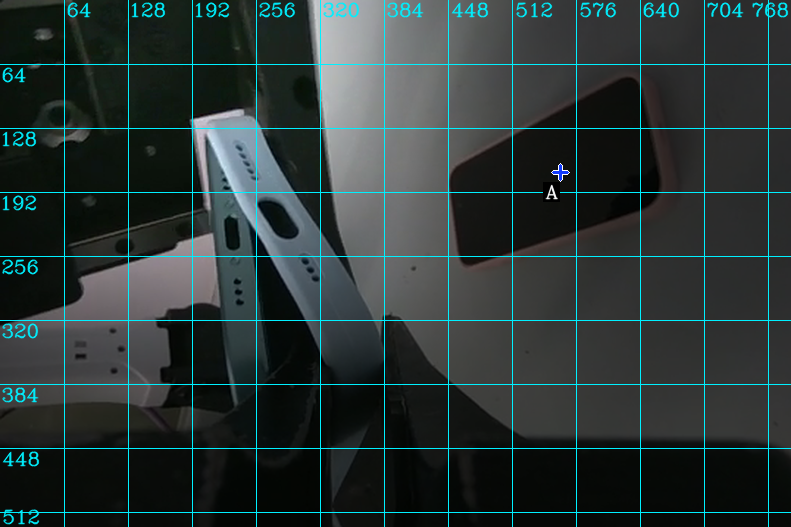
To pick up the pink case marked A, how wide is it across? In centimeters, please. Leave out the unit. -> 7.1
